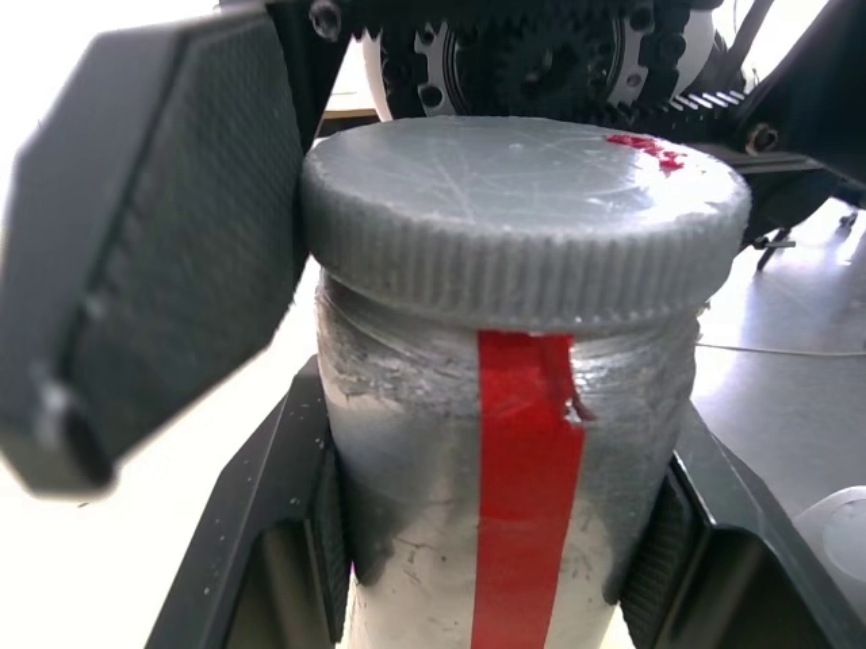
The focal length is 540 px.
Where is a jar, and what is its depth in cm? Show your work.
Position in the image: (521, 502)
Opposite edges: (324, 383), (692, 383)
Apparent size = 692 - 324 = 368 px
Actual size ≈ 4.2 cm
Depth = focal length * actual size / apparent size = 540 * 4.2 / 368 = 6.2 cm
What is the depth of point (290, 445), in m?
0.065
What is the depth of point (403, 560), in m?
0.065
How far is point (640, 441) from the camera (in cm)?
5.7
